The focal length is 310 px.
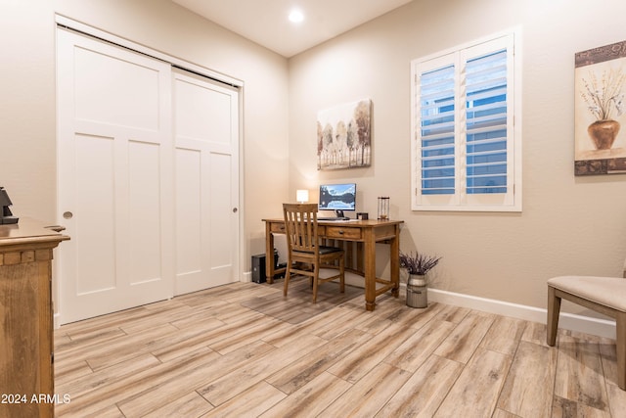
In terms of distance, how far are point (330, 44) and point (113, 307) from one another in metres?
3.65

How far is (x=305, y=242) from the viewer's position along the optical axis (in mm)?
3082

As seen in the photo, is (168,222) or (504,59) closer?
(504,59)

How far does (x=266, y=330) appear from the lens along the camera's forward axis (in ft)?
7.79

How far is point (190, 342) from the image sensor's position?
219 cm

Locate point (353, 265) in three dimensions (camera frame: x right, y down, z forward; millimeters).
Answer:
(468, 654, 3582)

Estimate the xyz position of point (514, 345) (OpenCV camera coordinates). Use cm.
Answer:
(136, 92, 210)

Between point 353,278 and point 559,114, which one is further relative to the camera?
point 353,278

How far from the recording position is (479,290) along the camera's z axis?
9.07 feet

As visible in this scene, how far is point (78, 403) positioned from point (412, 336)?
2.01 meters

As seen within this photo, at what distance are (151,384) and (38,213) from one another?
163cm

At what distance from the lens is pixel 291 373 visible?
178 cm

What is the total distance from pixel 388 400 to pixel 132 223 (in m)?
2.58

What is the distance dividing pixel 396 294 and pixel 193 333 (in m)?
1.93

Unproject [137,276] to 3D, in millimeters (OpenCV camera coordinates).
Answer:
(-1647, 633, 2914)

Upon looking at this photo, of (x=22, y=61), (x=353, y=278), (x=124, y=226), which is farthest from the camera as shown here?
(x=353, y=278)

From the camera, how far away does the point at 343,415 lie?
1.43m

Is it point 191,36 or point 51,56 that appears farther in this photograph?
point 191,36

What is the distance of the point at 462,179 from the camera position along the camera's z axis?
2.81m

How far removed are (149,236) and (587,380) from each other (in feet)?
11.1

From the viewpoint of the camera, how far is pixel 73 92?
8.25ft

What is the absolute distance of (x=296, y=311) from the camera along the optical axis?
2.77 meters

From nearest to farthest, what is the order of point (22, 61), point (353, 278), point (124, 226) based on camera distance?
point (22, 61), point (124, 226), point (353, 278)
